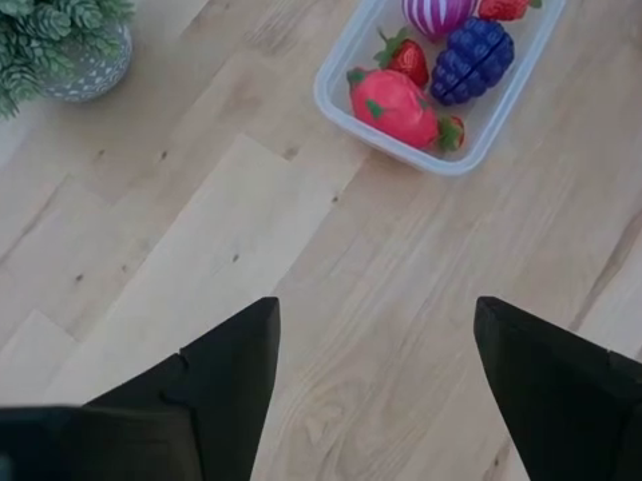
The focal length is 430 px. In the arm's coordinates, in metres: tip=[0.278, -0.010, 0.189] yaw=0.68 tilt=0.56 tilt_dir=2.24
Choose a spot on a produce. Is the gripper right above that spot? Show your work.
Produce: at (476, 59)
Going straight down, the gripper lands at: (356, 330)
Error right in the picture ≈ 0.083 m
Error up in the picture ≈ 0.180 m
Picture right, in the arm's axes = (cos(yaw), sin(yaw)) = (cos(0.68), sin(0.68)) = (0.778, 0.629)
Picture up, in the arm's axes = (-sin(yaw), cos(yaw)) = (-0.629, 0.778)
Move = error right × picture right + error up × picture up = 0.083 × (0.778, 0.629) + 0.180 × (-0.629, 0.778) = (-0.049, 0.192) m
Goal = tip + move = (0.278, -0.010) + (-0.049, 0.192) = (0.229, 0.182) m
Length of the move = √((-0.049)² + 0.192²) = 0.198 m
Lined up (within 0.02 m)? 0.198 ≥ 0.02, so no
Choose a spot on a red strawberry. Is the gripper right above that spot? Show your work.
Red strawberry: at (401, 55)
Going straight down, the gripper lands at: (356, 330)
Error right in the picture ≈ 0.034 m
Error up in the picture ≈ 0.193 m
Picture right, in the arm's axes = (cos(yaw), sin(yaw)) = (cos(0.68), sin(0.68)) = (0.778, 0.629)
Picture up, in the arm's axes = (-sin(yaw), cos(yaw)) = (-0.629, 0.778)
Move = error right × picture right + error up × picture up = 0.034 × (0.778, 0.629) + 0.193 × (-0.629, 0.778) = (-0.095, 0.172) m
Goal = tip + move = (0.278, -0.010) + (-0.095, 0.172) = (0.183, 0.162) m
Length of the move = √((-0.095)² + 0.172²) = 0.196 m
Lined up (within 0.02 m)? 0.196 ≥ 0.02, so no
